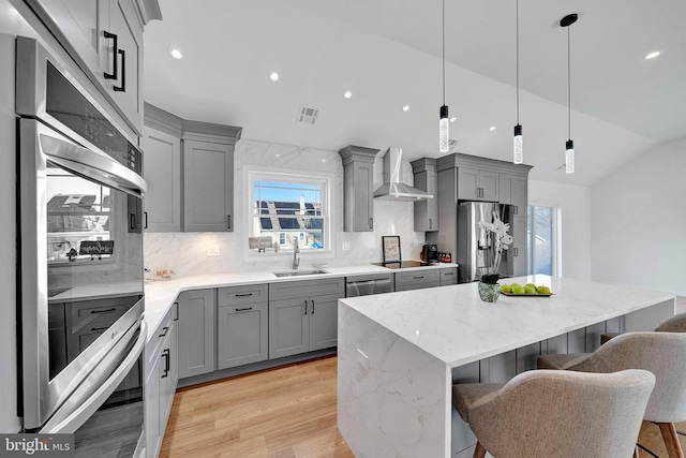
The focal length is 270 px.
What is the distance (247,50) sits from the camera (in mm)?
2416

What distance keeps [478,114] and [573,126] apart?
2089 millimetres

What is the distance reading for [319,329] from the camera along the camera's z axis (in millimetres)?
3094

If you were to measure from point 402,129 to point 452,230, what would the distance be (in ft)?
5.54

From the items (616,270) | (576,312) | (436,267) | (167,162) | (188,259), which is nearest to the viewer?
(576,312)

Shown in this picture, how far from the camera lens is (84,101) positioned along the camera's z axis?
2.39 ft

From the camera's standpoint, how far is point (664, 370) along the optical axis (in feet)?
4.09

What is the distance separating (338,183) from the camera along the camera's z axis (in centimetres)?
391

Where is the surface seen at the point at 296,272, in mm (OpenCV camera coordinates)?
(-584, 550, 3389)

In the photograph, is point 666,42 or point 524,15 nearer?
point 524,15

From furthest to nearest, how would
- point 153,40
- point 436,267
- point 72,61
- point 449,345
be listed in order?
point 436,267, point 153,40, point 449,345, point 72,61

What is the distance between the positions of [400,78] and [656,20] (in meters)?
2.37

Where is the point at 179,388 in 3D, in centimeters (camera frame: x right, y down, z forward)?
(-153, 149, 253)

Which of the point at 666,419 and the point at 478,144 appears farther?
the point at 478,144

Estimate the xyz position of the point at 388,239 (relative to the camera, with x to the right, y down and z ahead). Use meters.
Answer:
(0.72, 0.17, 4.25)

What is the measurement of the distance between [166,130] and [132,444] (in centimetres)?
249

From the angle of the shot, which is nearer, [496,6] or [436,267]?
[496,6]

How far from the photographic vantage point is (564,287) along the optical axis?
90.5 inches

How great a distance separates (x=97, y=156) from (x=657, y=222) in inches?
347

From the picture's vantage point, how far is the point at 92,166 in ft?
2.43

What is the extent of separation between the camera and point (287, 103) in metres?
3.00

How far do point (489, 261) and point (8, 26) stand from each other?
471 cm

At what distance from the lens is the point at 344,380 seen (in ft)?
5.95
